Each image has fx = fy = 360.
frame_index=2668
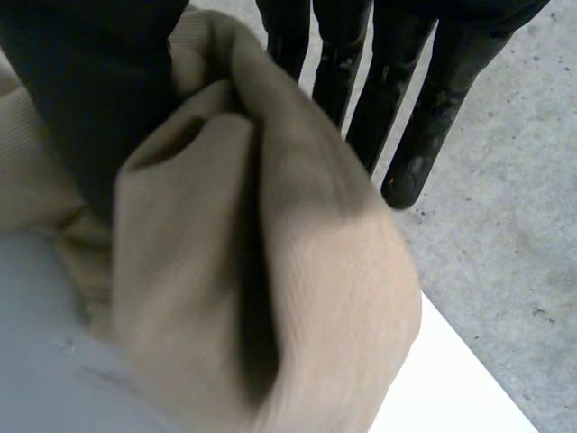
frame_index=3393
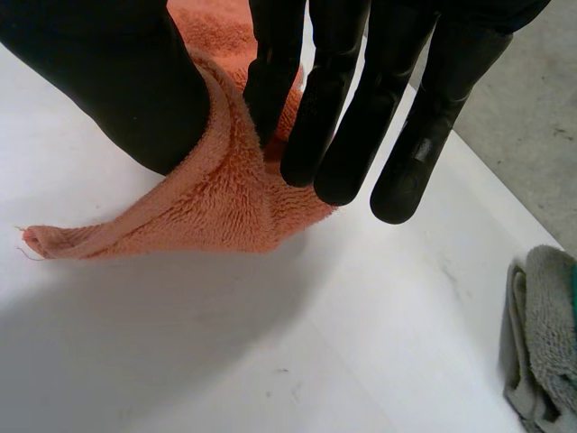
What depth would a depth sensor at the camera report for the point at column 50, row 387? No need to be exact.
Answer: 12 cm
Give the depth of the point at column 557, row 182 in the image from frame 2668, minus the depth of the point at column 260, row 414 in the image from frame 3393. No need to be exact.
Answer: 33 cm
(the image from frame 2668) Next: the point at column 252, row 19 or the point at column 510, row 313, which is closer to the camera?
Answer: The point at column 510, row 313
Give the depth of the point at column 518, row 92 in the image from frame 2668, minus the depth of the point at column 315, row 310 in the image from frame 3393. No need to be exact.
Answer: 30 cm
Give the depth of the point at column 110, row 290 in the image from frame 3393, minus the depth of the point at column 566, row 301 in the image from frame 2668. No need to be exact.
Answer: -33 cm
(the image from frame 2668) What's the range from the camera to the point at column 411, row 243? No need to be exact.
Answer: 55 cm
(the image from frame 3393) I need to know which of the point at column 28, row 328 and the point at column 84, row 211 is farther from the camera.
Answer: The point at column 84, row 211
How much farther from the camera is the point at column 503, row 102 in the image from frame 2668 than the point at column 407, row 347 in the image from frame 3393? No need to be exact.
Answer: 28 cm
